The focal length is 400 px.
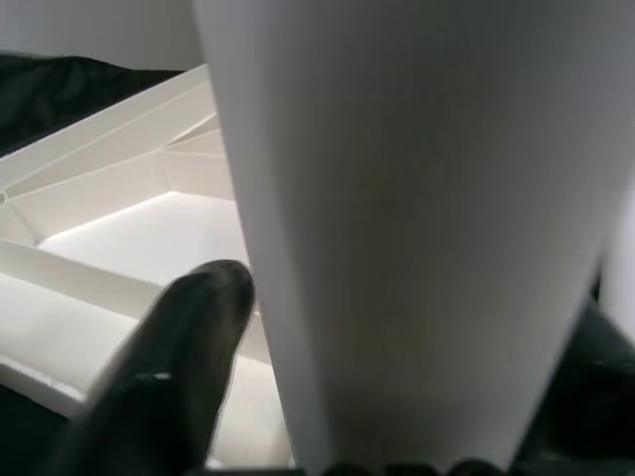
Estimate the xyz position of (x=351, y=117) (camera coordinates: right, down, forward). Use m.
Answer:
(0.004, -0.014, 0.050)

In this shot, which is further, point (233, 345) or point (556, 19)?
point (233, 345)

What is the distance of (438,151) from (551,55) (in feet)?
0.054

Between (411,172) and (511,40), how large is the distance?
1.8cm

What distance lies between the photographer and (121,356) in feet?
0.211

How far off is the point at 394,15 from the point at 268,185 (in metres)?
0.031

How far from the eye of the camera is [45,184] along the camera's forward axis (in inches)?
10.20

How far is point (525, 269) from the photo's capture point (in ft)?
0.199

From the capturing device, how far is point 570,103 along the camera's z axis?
0.165 feet

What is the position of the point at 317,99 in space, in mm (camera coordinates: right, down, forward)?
(0, -17, 51)

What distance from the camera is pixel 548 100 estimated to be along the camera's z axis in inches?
1.93

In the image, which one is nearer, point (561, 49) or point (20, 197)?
point (561, 49)

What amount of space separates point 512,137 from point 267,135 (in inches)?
1.30

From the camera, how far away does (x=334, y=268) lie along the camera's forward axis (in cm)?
6.2

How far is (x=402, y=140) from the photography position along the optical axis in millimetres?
49

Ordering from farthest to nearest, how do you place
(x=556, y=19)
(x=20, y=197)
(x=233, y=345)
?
(x=20, y=197) > (x=233, y=345) > (x=556, y=19)

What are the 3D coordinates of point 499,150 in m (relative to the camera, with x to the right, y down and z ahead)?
(0.023, -0.010, 0.050)

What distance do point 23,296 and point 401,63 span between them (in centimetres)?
23.0

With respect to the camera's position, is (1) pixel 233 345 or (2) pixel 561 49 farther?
(1) pixel 233 345

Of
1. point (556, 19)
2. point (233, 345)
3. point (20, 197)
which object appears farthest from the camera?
point (20, 197)

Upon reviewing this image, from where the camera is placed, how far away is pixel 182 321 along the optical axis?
0.068 meters

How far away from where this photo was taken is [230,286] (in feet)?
0.266

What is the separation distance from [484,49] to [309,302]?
0.046 m
